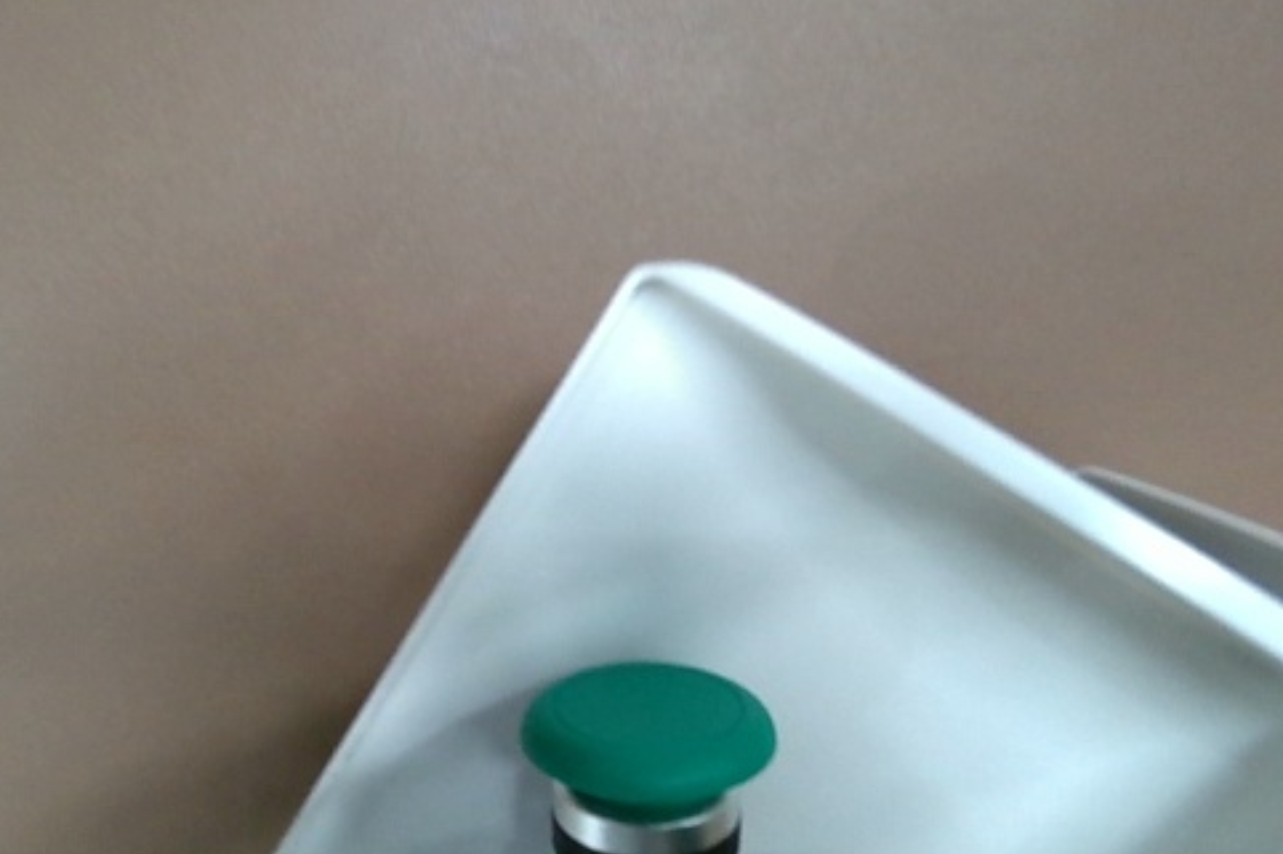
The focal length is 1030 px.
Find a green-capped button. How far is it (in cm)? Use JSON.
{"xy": [650, 740], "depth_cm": 16.4}
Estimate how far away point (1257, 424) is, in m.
0.24
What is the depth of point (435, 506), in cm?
25.2
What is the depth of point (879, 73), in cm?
22.4
